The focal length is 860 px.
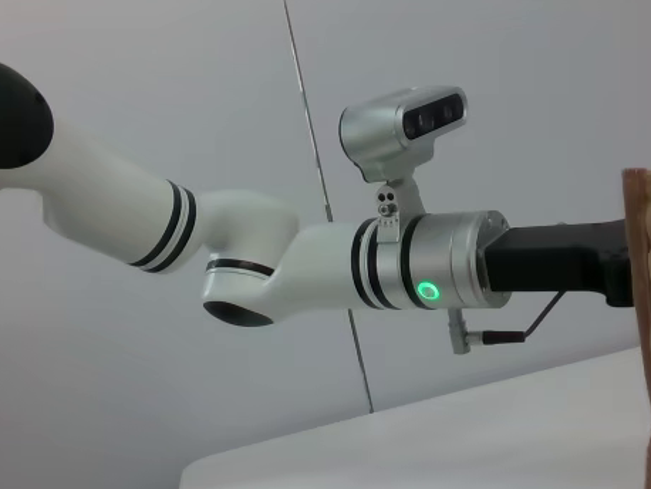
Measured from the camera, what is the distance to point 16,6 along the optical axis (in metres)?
0.82

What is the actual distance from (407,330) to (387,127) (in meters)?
0.43

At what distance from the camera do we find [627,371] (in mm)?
826

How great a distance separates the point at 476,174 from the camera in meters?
0.87

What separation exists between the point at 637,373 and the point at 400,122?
46.0cm

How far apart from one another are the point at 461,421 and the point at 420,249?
327 mm

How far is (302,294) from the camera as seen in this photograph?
22.30 inches

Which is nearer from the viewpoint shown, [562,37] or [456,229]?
[456,229]

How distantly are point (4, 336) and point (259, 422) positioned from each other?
260 millimetres

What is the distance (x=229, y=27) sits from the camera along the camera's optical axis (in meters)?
0.84

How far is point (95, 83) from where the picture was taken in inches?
32.70

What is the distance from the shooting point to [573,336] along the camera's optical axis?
2.936ft

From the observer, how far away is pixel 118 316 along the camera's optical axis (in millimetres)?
856

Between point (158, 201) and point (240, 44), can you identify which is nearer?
point (158, 201)

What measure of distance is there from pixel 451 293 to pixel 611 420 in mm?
289

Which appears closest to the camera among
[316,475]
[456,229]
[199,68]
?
[456,229]

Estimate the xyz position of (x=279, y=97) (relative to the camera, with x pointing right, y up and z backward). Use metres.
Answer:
(-0.046, 0.145, -0.846)

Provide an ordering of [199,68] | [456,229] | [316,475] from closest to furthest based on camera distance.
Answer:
[456,229]
[316,475]
[199,68]

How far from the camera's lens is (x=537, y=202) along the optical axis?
88.1 cm

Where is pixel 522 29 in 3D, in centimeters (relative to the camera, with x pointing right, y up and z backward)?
(19.9, 21.8, -86.2)

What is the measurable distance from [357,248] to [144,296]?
0.38 meters

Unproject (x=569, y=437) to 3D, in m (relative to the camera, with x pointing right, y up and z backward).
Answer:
(0.196, -0.154, -0.697)
